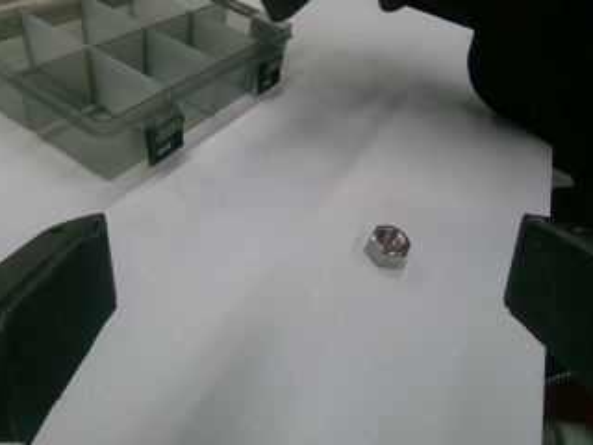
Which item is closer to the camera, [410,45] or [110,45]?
[110,45]

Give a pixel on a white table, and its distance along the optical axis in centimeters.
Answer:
(264, 369), 17.0 centimeters

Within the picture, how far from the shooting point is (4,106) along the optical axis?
0.231m

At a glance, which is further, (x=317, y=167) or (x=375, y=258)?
(x=317, y=167)

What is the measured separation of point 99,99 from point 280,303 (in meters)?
0.183

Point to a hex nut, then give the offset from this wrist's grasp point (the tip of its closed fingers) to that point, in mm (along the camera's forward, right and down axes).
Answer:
[388, 245], offset (107, 47, 10)

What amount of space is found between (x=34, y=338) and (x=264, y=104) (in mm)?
269

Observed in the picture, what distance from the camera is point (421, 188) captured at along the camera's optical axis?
0.282 m

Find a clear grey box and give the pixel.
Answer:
(104,84)

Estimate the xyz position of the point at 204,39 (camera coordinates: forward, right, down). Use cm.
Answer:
(30.5, -7.1, -14.1)

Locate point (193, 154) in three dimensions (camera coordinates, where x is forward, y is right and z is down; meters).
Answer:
(0.252, -0.066, -0.043)

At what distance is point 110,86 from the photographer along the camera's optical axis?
243 millimetres

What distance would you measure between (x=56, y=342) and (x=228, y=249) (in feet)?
0.455

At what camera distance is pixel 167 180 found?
0.759 ft

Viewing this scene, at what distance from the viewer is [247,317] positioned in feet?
0.605

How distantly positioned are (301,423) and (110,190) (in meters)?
0.155

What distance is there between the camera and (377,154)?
11.71 inches

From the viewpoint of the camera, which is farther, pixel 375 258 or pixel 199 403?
pixel 375 258

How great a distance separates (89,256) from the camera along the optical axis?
8.1 cm

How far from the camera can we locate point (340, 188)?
0.263 metres
